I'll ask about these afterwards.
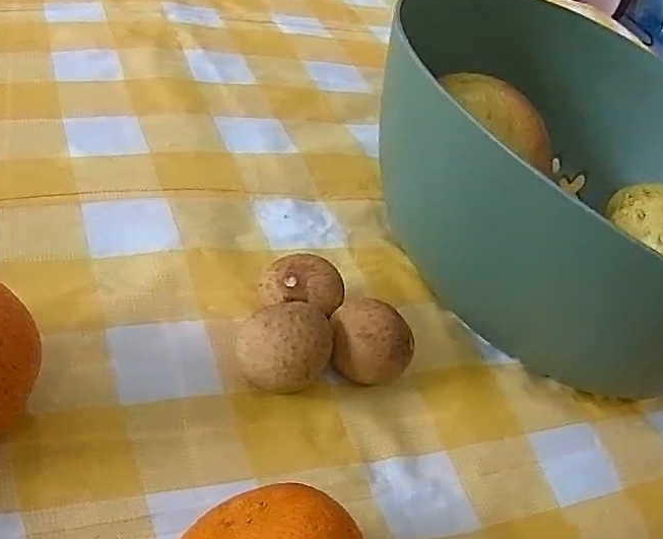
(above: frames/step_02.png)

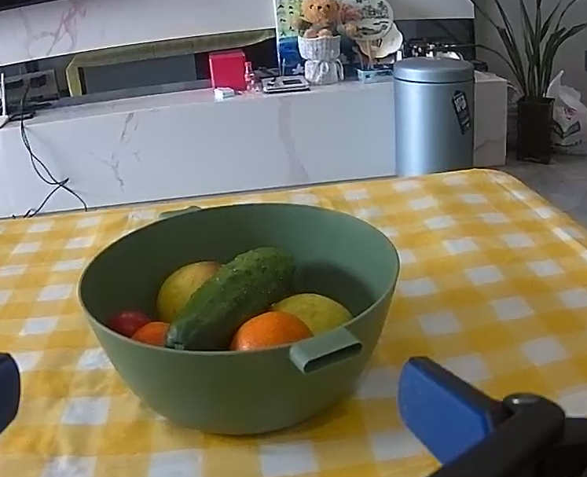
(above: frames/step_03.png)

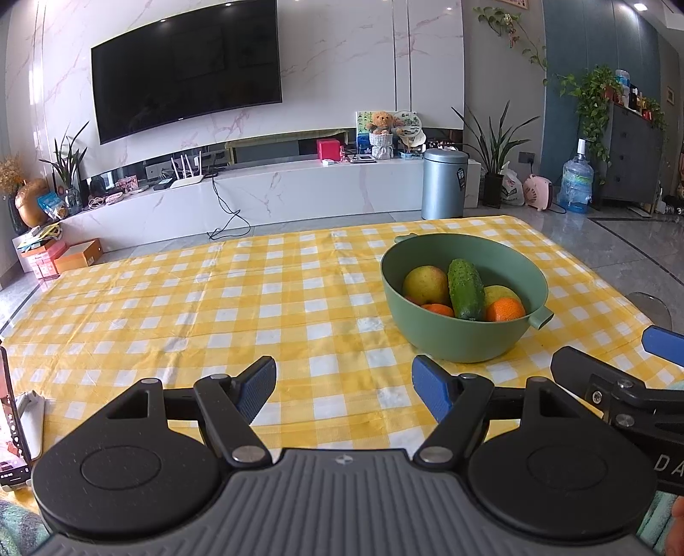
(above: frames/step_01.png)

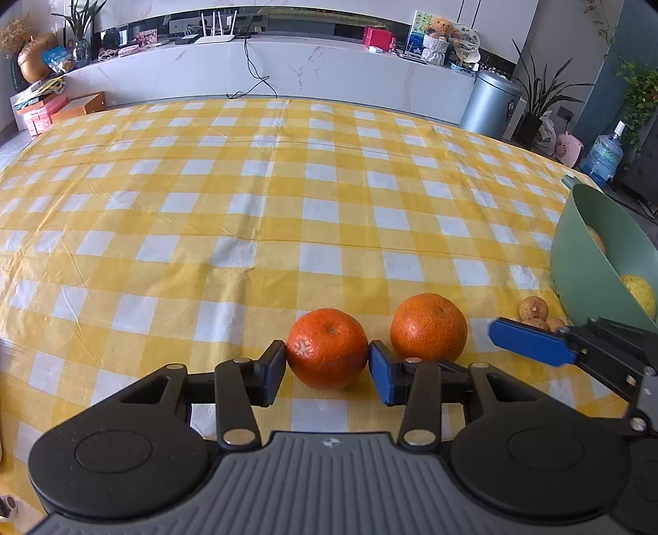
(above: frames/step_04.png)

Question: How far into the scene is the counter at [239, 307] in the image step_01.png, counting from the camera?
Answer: Somewhere near 436mm.

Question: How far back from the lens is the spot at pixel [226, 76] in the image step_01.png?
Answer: Its depth is about 1435mm.

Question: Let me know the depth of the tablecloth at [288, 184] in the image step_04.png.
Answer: I'd say 273mm.

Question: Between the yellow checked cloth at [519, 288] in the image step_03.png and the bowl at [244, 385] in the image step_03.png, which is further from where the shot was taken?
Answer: I think the yellow checked cloth.

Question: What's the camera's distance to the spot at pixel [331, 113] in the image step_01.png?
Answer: The spot at pixel [331, 113] in the image step_01.png sits about 1752mm away.

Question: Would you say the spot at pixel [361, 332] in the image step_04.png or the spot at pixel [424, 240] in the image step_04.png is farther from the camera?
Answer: The more distant is the spot at pixel [424, 240] in the image step_04.png.

